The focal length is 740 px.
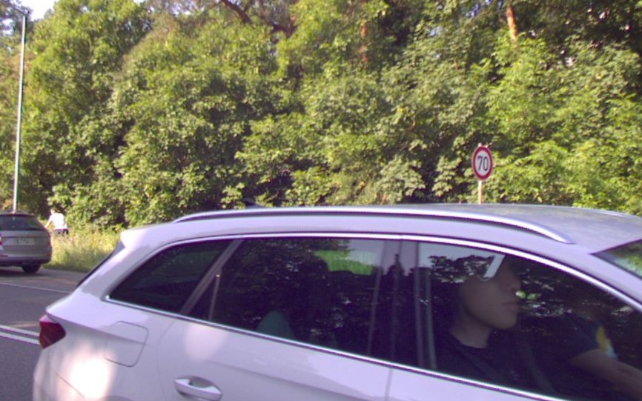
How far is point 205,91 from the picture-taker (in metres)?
24.4

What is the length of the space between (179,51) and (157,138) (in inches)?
117

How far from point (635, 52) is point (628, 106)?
11.0 ft

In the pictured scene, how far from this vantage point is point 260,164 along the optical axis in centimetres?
2276

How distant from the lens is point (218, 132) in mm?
24500

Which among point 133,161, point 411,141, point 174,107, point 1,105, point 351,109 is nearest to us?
point 351,109

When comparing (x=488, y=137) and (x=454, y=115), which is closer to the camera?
(x=454, y=115)

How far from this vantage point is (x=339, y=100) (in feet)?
64.5

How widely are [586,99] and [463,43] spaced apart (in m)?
6.71

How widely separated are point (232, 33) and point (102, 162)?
7.34 metres

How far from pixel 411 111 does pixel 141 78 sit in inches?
525

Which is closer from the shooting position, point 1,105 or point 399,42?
point 399,42

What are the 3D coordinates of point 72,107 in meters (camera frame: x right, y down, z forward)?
(-10.68, -3.89, 30.91)

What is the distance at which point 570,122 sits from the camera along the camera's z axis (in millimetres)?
16135

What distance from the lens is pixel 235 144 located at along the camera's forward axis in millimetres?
27183

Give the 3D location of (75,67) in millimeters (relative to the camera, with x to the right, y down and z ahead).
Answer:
(-9873, -5170, 28852)

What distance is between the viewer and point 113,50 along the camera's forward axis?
30.8 metres

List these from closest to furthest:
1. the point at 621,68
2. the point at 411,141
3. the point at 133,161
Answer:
the point at 621,68 < the point at 411,141 < the point at 133,161

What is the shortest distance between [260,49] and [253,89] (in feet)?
6.34

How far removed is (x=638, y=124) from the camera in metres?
17.4

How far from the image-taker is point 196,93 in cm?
2429

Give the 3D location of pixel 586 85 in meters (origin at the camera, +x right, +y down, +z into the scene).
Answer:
(6.01, -2.56, 17.35)

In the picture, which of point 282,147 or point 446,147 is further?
point 282,147
